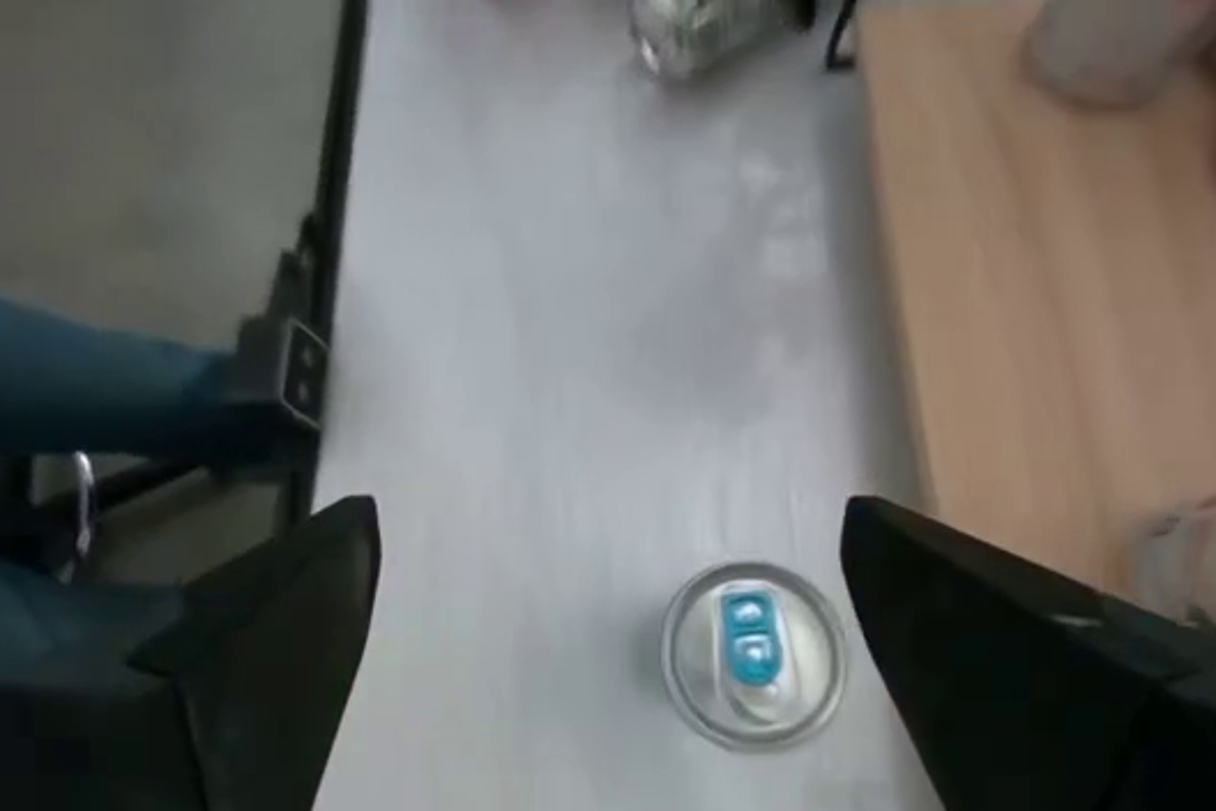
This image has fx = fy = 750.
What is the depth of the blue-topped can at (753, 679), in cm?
20.0
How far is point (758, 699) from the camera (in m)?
0.203
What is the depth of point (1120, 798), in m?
0.067
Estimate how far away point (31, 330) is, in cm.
64.0
